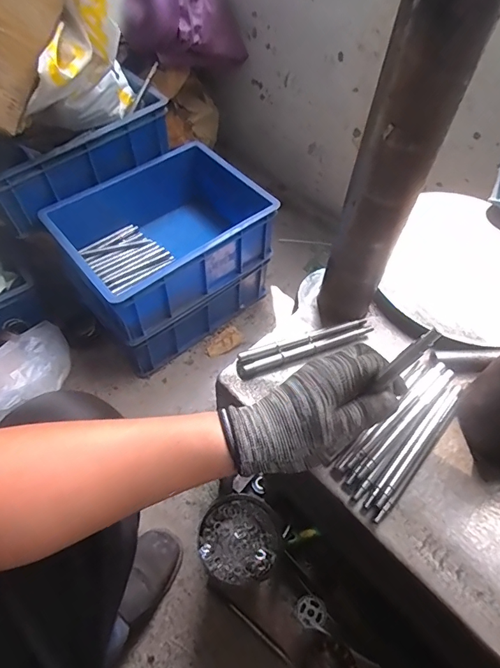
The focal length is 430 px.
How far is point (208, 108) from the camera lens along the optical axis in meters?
1.187

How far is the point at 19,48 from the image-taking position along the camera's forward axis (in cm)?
66.1

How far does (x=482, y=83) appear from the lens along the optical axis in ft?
2.644

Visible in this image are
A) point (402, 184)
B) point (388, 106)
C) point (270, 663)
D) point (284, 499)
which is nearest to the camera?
point (388, 106)

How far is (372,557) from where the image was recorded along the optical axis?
2.560 feet

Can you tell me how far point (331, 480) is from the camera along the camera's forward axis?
0.432 meters

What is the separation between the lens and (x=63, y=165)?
2.698 ft

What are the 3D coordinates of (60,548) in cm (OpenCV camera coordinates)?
(-14.9, 16.9, 34.1)

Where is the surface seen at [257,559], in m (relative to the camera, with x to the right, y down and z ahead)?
(0.012, 0.342, 0.660)

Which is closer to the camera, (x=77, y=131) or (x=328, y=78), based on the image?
(x=77, y=131)

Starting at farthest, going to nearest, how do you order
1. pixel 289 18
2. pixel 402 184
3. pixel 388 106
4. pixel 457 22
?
pixel 289 18 → pixel 402 184 → pixel 388 106 → pixel 457 22

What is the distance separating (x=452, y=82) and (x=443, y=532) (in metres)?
0.380

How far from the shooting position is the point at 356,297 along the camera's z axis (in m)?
0.496

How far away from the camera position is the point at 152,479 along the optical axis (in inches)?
13.45

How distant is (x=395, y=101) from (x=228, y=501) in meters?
0.598

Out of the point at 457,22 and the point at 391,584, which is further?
the point at 391,584

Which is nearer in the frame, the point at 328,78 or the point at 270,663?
the point at 270,663

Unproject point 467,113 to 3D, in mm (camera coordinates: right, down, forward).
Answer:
(428, -433, 854)

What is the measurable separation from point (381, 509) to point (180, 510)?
1.677ft

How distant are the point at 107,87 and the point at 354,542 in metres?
0.965

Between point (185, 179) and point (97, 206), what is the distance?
20.8 cm

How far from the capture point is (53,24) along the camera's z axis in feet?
2.248

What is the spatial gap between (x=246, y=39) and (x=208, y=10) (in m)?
0.173
